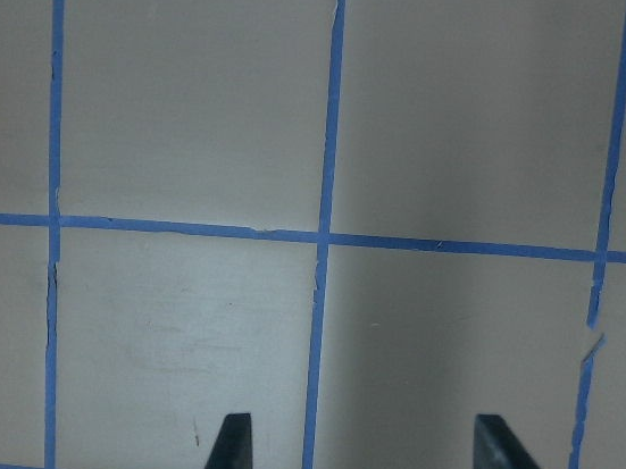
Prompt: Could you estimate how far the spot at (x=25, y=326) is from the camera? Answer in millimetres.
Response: roughly 478 millimeters

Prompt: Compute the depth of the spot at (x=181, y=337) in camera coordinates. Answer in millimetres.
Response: roughly 473 millimeters

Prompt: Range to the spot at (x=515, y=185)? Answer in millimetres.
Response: roughly 452 millimeters

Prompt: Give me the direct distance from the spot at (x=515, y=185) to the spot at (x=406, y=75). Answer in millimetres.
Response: roughly 133 millimeters

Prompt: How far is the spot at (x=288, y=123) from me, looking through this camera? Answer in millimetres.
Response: roughly 457 millimeters

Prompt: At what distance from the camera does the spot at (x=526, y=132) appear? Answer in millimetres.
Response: roughly 448 millimeters

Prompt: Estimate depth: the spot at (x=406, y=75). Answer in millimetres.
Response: roughly 450 millimeters

